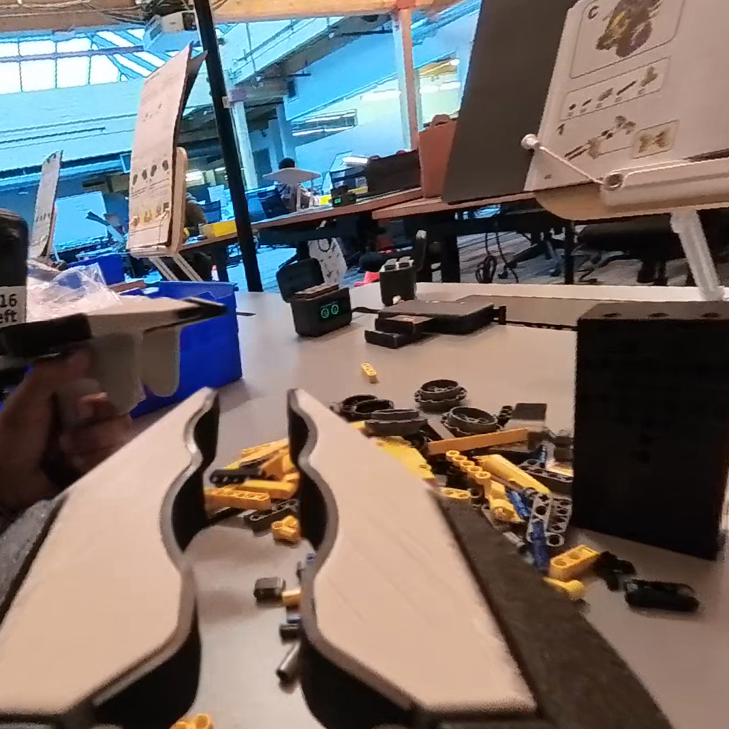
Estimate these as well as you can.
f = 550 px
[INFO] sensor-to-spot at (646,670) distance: 8 in
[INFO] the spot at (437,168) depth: 102 in
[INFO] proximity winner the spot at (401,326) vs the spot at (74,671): The spot at (74,671)
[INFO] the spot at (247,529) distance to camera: 12 in
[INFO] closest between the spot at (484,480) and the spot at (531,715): The spot at (531,715)
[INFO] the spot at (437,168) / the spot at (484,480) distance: 96 in
